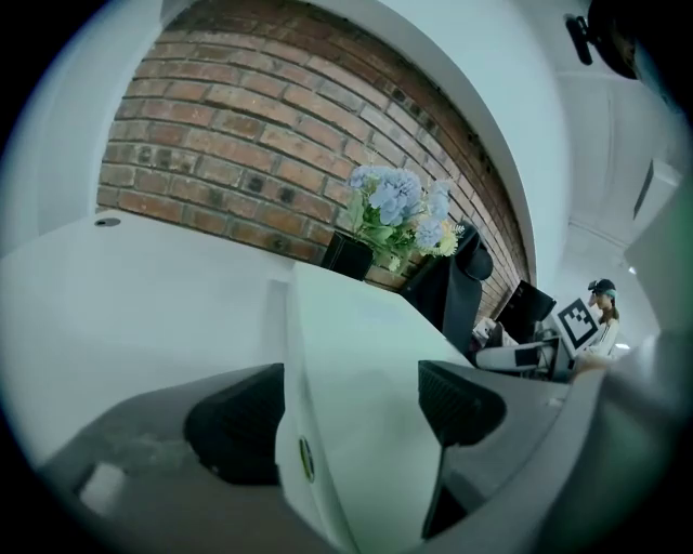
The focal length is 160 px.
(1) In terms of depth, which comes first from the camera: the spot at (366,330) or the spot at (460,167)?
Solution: the spot at (366,330)
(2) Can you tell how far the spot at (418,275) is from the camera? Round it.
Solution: Estimated at 56 centimetres.
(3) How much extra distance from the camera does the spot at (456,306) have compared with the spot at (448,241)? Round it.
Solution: That's about 25 centimetres.
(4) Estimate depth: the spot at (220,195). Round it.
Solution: Close to 29 centimetres.
